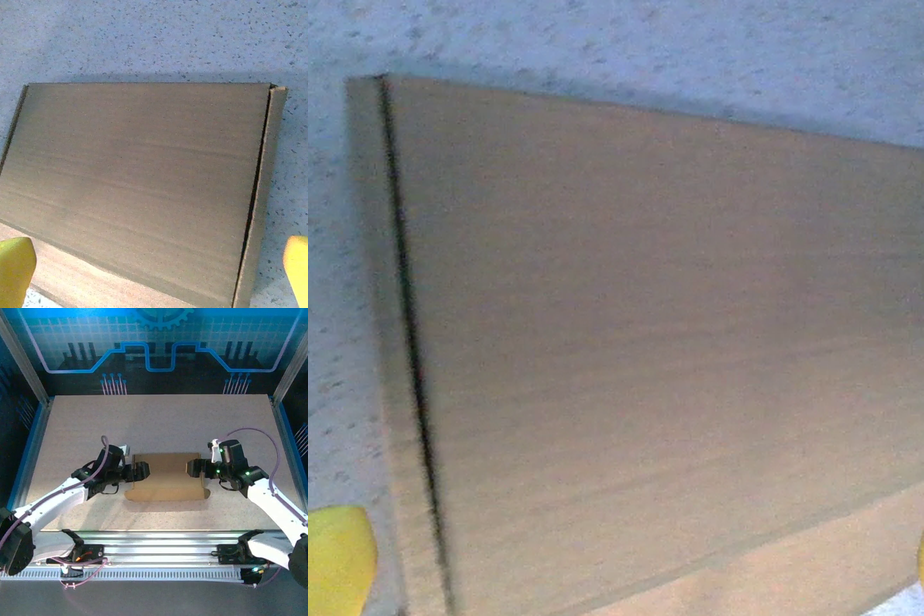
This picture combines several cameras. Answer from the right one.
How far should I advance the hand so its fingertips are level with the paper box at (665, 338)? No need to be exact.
10 centimetres ahead.
